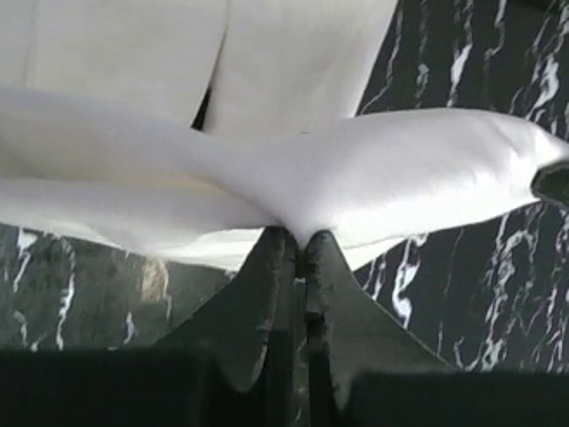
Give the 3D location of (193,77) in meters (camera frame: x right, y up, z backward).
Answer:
(-0.043, 0.065, -0.318)

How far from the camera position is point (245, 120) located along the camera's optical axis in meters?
0.338

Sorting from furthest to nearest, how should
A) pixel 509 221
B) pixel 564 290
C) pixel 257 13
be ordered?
pixel 564 290
pixel 509 221
pixel 257 13

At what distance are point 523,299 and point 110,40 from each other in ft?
1.589

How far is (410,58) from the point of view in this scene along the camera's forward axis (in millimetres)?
425

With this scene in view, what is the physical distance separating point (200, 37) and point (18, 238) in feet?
0.401

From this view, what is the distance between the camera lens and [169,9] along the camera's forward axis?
301mm

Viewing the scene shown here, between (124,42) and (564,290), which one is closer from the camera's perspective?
(124,42)

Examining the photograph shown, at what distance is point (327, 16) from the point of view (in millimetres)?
355

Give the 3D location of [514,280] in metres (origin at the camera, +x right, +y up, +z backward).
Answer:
(0.209, -0.060, -0.613)

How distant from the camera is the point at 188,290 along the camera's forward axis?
377mm

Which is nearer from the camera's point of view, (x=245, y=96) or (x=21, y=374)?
(x=21, y=374)

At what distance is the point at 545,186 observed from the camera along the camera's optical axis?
29.9 centimetres

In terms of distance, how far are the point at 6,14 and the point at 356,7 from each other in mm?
186

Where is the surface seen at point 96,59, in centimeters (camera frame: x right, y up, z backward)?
(-8.0, 6.6, -28.8)

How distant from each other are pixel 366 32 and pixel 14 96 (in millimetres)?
205

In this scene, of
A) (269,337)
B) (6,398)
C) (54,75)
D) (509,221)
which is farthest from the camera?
(509,221)

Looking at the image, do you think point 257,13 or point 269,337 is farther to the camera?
point 257,13

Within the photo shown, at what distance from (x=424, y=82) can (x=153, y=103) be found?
20.7 cm

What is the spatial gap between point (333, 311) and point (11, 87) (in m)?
0.192

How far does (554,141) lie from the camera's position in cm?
30.0

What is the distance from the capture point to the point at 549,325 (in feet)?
2.272

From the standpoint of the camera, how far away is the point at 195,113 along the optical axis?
1.054 feet
